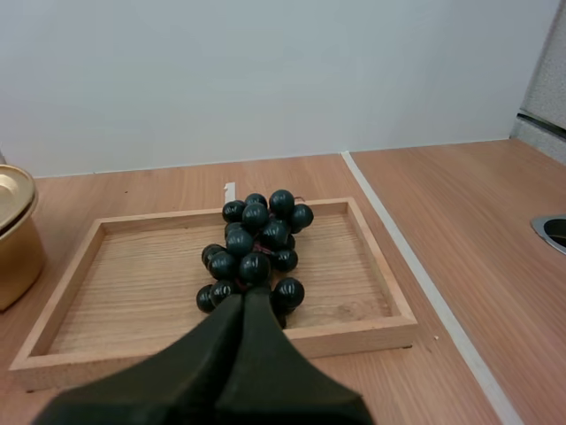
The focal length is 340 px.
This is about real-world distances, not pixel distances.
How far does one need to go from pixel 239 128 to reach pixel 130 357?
0.32 m

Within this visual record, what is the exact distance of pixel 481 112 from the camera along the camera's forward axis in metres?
0.49

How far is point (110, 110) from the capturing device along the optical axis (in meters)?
0.42

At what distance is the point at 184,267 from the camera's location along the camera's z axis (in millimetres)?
300

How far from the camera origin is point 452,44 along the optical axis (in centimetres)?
42.7

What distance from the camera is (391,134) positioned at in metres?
0.49

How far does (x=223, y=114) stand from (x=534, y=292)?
382mm

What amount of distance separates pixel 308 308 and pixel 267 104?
0.935 ft

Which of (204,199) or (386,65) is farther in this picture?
(386,65)

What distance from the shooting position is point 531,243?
324mm

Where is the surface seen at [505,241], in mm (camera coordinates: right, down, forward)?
(213, 24, 328)

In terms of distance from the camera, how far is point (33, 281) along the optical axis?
29.9 centimetres

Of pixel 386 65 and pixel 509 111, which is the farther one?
pixel 509 111

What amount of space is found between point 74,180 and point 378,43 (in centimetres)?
43.0

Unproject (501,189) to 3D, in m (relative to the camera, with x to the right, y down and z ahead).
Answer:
(0.257, -0.031, 0.402)

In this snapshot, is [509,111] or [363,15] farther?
[509,111]

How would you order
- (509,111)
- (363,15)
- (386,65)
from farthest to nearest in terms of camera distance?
(509,111)
(386,65)
(363,15)

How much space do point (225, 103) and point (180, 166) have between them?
110mm

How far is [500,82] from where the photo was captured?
465 millimetres

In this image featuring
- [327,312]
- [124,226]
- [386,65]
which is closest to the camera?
[327,312]

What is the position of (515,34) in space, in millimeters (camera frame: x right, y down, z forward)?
(292, -231, 430)

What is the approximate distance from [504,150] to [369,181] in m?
0.22

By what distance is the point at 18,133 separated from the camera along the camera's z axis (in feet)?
1.40
